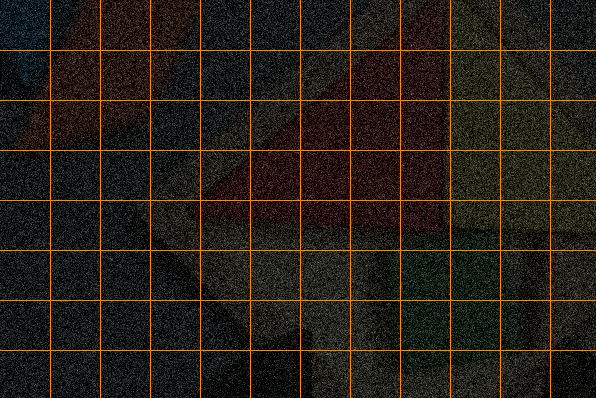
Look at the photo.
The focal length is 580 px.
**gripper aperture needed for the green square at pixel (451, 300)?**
3.5cm

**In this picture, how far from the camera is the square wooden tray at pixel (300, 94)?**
15.9cm

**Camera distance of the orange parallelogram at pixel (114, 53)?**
15.1cm

